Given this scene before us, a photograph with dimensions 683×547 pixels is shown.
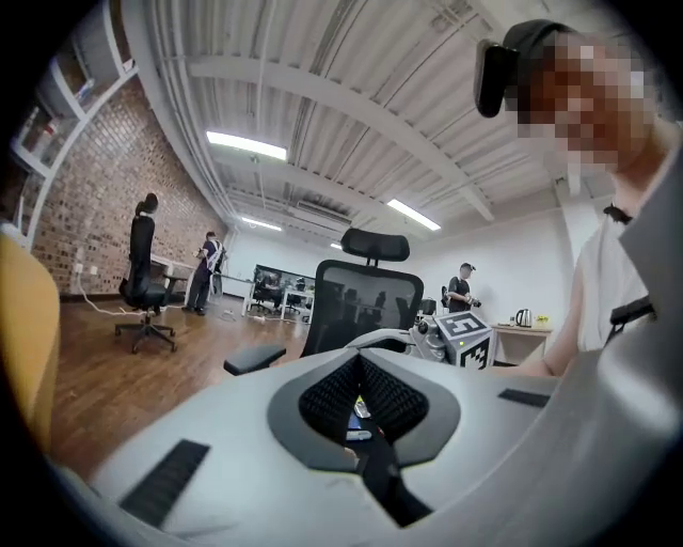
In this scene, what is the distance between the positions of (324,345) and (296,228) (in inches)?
179.97

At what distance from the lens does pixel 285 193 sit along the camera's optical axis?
3515mm

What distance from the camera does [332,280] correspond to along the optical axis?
75.6cm

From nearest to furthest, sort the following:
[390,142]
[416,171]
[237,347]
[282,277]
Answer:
1. [237,347]
2. [390,142]
3. [416,171]
4. [282,277]

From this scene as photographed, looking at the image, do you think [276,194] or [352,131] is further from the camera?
[276,194]

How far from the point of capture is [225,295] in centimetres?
410.9

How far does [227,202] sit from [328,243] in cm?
298.1

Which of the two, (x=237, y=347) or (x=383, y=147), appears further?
(x=383, y=147)

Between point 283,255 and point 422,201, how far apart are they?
3.842m

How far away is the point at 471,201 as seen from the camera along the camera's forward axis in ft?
7.208

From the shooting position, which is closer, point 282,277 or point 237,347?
point 237,347

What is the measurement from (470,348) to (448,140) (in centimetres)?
248.6

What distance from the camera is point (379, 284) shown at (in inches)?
30.12

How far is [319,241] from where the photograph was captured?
4.871 meters

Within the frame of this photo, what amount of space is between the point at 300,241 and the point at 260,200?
5.282ft

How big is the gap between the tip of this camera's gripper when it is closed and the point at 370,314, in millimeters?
623

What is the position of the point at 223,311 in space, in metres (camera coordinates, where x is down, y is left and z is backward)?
(0.858, 2.554, -2.640)

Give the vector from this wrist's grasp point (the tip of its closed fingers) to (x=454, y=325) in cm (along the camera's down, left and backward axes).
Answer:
(2.1, -12.4, -7.4)

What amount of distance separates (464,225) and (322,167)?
3.094 metres

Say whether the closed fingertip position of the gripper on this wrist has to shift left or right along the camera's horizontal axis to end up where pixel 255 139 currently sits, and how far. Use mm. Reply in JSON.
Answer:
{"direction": "left", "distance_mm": 1147}

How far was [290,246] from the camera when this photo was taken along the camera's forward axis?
14.919 feet

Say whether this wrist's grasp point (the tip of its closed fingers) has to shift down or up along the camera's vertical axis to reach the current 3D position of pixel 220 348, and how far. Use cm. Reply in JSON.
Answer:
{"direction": "down", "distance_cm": 79.3}

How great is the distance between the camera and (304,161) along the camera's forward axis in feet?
8.109

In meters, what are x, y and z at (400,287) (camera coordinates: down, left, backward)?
(0.094, -0.229, -0.745)

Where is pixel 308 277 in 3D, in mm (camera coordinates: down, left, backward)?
(267, 1289, -4672)

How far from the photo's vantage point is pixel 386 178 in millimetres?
2600

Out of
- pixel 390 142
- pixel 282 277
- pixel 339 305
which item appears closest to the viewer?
pixel 339 305
